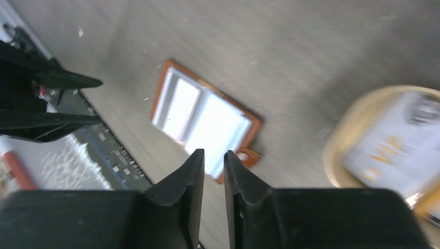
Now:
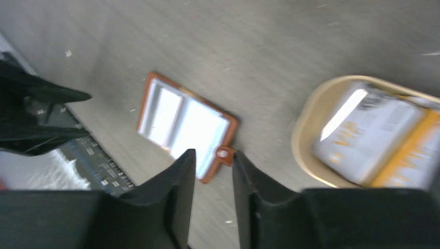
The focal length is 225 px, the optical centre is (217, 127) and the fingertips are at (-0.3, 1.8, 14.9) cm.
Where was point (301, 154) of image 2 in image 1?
[333, 167]
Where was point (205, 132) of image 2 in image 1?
[223, 130]
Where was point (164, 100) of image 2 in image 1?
[180, 92]
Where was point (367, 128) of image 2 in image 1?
[416, 146]
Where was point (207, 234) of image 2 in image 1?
[218, 232]
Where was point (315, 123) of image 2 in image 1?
[352, 133]
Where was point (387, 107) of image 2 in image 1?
out of view
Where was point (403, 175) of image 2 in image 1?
out of view
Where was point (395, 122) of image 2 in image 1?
out of view
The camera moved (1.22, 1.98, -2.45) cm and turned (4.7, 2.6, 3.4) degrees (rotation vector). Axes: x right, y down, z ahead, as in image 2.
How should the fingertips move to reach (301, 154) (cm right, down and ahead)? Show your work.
Same point in image 1: (333, 167)
Lens distortion: small
Corrected for the turn = (333, 167) rotated by (-4.7, -2.6, -3.4) degrees = (325, 179)
Shift in y = 179 - 154 = 25 px
Pixels from centre = 179 - 127 = 52 px
Depth = (focal length * move down - pixels from centre * move ahead) / shift = (225 * 1.98 - 52 * (-2.45)) / 25 = (445.5 - (-127.4)) / 25 = 572.9 / 25 = 22.9 cm
Right of the camera = (x - centre x) * depth / focal length = (301 - 217) * 22.9 / 225 = 8.5 cm
Down from the camera = (y - centre y) * depth / focal length = (154 - 127) * 22.9 / 225 = 2.7 cm
From the fingertips = (right, down, depth) - fingertips = (8.5, 2.7, 22.9) - (-0.3, 1.8, 14.9) = (8.8, 0.9, 8.0) cm
Between the fingers? no
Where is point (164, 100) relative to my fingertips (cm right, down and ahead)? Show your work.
Same point in image 1: (180, 92)
Lens distortion: small
Corrected for the turn = (180, 92) rotated by (-4.7, -2.6, -3.4) degrees = (168, 113)
Shift in y = 113 - 100 = 13 px
Pixels from centre = 113 - 127 = -14 px
Depth = (focal length * move down - pixels from centre * move ahead) / shift = (225 * 1.98 - (-14) * (-2.45)) / 13 = (445.5 - 34.3) / 13 = 411.2 / 13 = 31.6 cm
Right of the camera = (x - centre x) * depth / focal length = (164 - 217) * 31.6 / 225 = -7.4 cm
Down from the camera = (y - centre y) * depth / focal length = (100 - 127) * 31.6 / 225 = -3.8 cm
From the fingertips = (right, down, depth) - fingertips = (-7.4, -3.8, 31.6) - (-0.3, 1.8, 14.9) = (-7.1, -5.6, 16.7) cm
Between the fingers? no
